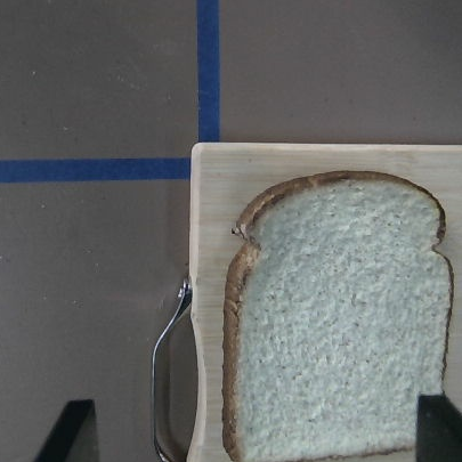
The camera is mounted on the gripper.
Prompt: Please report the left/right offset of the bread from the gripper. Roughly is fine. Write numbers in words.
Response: right four centimetres

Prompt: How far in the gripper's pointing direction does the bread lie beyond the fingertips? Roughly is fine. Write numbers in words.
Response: eight centimetres

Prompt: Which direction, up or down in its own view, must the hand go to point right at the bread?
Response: up

